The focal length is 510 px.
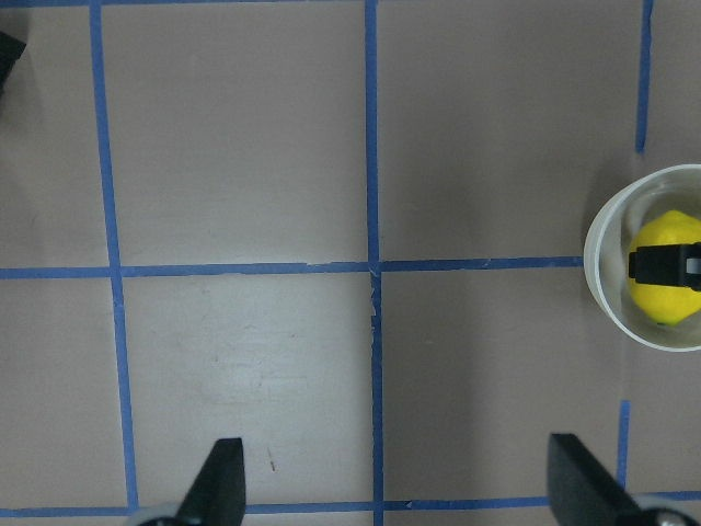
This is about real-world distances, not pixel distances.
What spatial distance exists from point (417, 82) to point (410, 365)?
0.259 m

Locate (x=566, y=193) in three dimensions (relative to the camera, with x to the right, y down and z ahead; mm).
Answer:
(195, -65, 464)

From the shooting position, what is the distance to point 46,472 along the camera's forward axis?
493 millimetres

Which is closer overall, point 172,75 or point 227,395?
point 172,75

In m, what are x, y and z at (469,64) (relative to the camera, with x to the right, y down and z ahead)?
(0.102, -0.177, 0.448)

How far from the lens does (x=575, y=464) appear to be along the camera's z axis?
127 mm

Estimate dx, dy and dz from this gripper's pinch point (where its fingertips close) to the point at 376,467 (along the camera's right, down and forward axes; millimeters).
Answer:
(10, 140, 336)

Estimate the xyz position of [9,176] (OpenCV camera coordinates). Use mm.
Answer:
(-310, -79, 455)

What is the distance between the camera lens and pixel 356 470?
0.496 metres

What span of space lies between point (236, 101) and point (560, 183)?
30.1 cm

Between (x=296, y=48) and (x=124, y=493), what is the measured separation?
1.482ft

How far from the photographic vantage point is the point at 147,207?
0.461 m

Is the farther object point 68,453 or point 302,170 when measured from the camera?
point 68,453

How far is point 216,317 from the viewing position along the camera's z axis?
1.557ft

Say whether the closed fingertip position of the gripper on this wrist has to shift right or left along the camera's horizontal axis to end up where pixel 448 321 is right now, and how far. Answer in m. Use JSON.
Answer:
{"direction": "right", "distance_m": 0.077}

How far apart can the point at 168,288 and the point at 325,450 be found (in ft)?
0.708

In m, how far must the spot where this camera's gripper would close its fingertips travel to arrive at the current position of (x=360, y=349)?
0.321

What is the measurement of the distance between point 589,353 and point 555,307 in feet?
0.187

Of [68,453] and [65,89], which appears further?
[68,453]

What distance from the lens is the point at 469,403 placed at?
19.24 inches

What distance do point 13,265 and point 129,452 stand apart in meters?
0.206

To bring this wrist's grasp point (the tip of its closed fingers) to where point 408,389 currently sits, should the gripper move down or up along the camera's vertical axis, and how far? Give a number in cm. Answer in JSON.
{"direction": "down", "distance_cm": 6.2}

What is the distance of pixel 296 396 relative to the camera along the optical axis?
1.593 feet

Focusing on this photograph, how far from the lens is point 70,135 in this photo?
1.481 ft

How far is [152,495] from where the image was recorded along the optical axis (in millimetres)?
497
